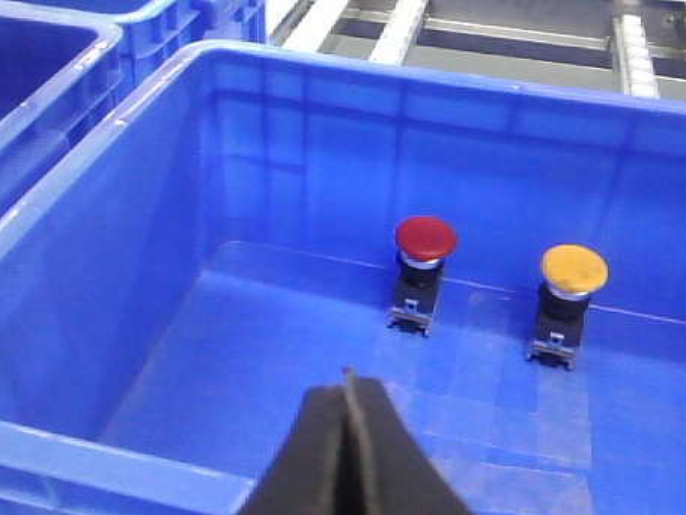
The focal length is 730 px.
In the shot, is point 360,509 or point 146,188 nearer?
point 360,509

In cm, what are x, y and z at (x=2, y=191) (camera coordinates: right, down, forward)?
(-17.3, -3.3, 37.5)

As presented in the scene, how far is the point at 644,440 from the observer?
1.386ft

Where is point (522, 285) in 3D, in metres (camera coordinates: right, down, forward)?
(0.123, 0.019, 0.504)

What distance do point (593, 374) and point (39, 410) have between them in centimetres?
31.5

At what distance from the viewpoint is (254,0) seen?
685 millimetres

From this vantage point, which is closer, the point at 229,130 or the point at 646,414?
the point at 646,414

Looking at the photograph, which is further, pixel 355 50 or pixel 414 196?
pixel 355 50

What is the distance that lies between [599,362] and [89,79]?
0.356 metres

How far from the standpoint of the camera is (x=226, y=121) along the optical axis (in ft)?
1.589

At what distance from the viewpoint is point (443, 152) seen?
0.458 meters

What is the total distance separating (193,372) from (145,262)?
2.92 inches

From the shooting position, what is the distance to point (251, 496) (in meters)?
0.084

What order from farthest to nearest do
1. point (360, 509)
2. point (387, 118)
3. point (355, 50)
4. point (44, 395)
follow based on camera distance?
point (355, 50), point (387, 118), point (44, 395), point (360, 509)

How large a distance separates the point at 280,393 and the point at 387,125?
0.578 ft

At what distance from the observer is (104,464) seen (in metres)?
0.228

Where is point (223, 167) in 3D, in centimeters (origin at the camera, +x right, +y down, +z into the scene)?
(-8.2, -6.2, 50.5)

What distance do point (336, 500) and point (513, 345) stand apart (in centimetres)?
40.5

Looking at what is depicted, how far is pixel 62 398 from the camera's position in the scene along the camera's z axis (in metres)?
0.361

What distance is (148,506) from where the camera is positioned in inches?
8.97

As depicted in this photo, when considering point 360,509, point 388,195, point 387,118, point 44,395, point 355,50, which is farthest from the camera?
point 355,50

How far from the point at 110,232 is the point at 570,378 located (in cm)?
28.3

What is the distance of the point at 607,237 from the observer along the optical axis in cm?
46.5
